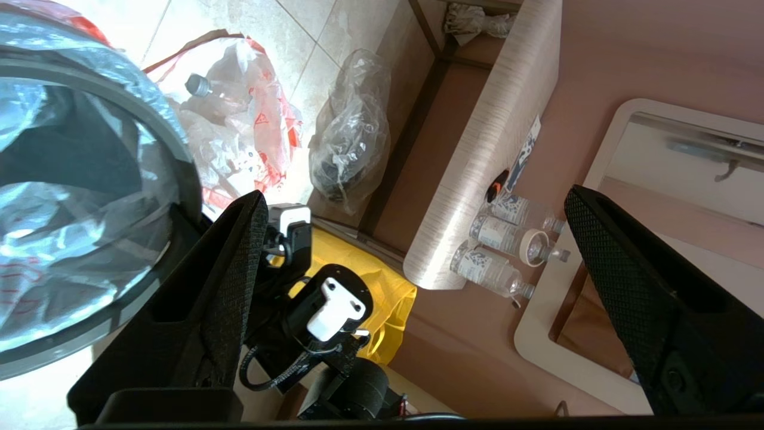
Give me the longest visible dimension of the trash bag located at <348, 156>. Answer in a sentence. End to end, the trash bag located at <348, 156> spans about 37 cm.
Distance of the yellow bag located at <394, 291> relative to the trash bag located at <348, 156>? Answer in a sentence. The direct distance between the trash bag located at <348, 156> and the yellow bag located at <394, 291> works out to 31 cm.
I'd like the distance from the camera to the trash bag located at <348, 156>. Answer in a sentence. The depth at the trash bag located at <348, 156> is 85 cm.
